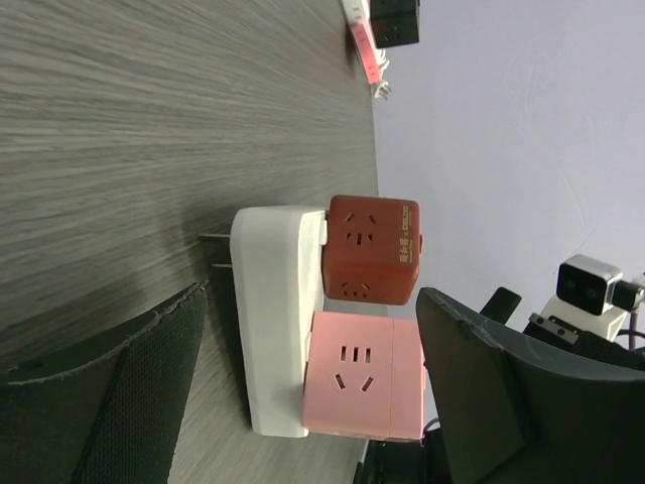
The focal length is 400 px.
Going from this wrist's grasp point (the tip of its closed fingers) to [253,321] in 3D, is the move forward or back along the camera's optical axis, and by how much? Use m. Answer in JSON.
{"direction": "forward", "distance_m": 0.034}

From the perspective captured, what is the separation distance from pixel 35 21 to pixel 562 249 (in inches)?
30.28

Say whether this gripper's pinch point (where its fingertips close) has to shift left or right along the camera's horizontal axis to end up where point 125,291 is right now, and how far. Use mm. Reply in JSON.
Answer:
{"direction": "left", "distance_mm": 68}

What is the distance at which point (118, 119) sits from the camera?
141 millimetres

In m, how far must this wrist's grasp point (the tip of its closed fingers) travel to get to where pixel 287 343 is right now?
0.049

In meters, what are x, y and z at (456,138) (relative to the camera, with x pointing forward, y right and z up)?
(0.700, 0.235, 0.187)

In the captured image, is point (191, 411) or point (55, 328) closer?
point (55, 328)

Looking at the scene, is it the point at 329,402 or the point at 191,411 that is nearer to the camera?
the point at 191,411

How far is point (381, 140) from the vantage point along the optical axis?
2.412 ft

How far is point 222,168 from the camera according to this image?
20.8cm

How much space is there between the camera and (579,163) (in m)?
0.654

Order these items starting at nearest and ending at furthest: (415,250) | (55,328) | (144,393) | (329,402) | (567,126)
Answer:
(144,393), (55,328), (329,402), (415,250), (567,126)

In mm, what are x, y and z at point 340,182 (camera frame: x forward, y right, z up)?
(449, 19, 70)

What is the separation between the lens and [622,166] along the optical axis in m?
0.639

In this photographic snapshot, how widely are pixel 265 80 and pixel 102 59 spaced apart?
14.2cm

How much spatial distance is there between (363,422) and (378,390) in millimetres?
17

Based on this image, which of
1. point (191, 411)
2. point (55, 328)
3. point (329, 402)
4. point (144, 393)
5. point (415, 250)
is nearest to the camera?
point (144, 393)

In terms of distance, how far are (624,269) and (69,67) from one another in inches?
31.94

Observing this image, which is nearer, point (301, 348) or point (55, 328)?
point (55, 328)

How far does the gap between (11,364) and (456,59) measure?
737mm

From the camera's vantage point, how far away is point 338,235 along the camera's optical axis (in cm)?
24.1

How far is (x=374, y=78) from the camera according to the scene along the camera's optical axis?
52.2cm

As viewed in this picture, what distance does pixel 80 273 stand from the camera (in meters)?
0.123

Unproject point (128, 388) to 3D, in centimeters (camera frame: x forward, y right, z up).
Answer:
(8.6, -4.3, -3.2)

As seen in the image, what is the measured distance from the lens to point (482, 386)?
93 millimetres

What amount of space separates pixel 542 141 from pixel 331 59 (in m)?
0.434

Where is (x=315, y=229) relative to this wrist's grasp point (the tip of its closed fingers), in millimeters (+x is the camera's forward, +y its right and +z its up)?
(60, -1, 26)
